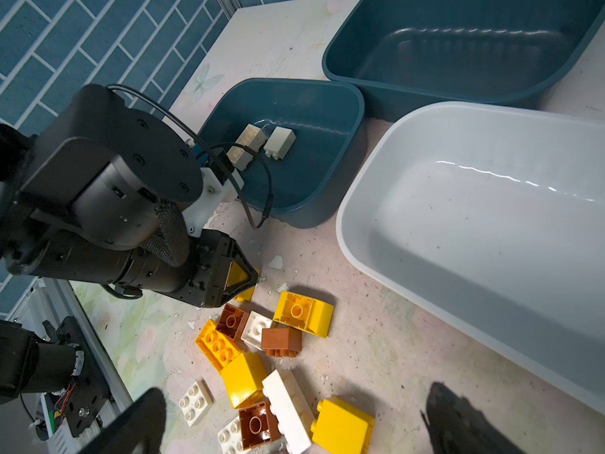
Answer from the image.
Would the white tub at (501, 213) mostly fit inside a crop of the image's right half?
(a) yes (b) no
(a) yes
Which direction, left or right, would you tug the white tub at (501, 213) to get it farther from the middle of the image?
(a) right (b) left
(a) right
